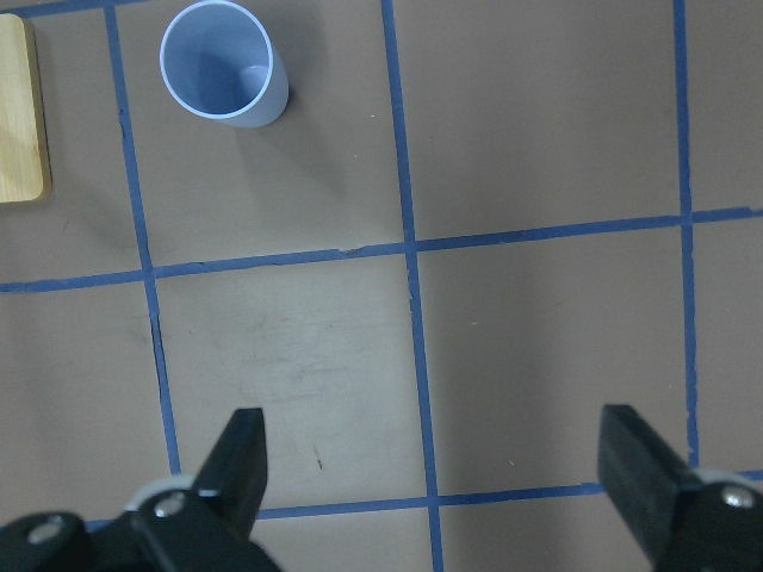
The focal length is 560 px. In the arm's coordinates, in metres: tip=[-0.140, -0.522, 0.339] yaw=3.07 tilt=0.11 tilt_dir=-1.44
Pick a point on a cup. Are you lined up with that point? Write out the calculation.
Cup: pixel (223, 72)
Where the gripper would land: (422, 291)
Offset right in the picture: about -0.163 m
Offset up in the picture: about 0.188 m
Picture right, in the arm's axes = (cos(yaw), sin(yaw)) = (cos(3.07), sin(3.07)) = (-0.997, 0.072)
Picture up, in the arm's axes = (-sin(yaw), cos(yaw)) = (-0.072, -0.997)
Move = offset right * picture right + offset up * picture up = -0.163 * (-0.997, 0.072) + 0.188 * (-0.072, -0.997) = (0.149, -0.199) m
Goal = tip + move = (-0.140, -0.522) + (0.149, -0.199) = (0.009, -0.721) m
Length of the move = sqrt(0.149^2 + (-0.199)^2) = 0.249 m
Lined up (within 0.02 m)? 0.249 >= 0.02, so no
